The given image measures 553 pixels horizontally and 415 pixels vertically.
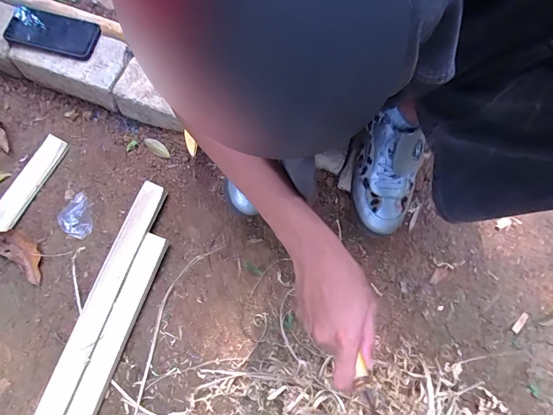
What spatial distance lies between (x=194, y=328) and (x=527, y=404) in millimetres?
536

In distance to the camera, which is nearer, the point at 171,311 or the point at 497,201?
the point at 497,201

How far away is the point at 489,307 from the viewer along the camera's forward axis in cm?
66.0

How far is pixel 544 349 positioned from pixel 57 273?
0.82m

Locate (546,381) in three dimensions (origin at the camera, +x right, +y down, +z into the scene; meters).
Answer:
(0.424, 0.276, 0.621)

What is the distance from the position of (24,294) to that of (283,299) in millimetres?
437

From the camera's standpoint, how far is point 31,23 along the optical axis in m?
0.68

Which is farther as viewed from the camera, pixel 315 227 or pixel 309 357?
pixel 309 357

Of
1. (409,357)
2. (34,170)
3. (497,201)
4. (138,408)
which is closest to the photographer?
(497,201)

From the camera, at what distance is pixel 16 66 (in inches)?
27.26

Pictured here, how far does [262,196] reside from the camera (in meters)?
0.38

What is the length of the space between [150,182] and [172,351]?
29.1cm

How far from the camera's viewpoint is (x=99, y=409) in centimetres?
54.3

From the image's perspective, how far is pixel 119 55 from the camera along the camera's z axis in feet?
2.27

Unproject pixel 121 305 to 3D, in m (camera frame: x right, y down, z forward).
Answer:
(-0.252, 0.159, 0.587)

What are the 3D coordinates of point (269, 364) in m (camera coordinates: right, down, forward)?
(-0.012, 0.245, 0.578)

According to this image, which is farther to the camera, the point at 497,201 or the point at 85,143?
the point at 85,143

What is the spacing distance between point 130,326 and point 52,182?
1.015ft

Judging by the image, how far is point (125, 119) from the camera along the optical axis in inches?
28.35

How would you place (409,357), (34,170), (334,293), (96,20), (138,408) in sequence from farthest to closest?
(96,20) → (34,170) → (409,357) → (138,408) → (334,293)

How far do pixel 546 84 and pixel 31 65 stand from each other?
2.555 ft

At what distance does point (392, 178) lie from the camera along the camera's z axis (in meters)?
0.60

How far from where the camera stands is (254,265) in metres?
0.64
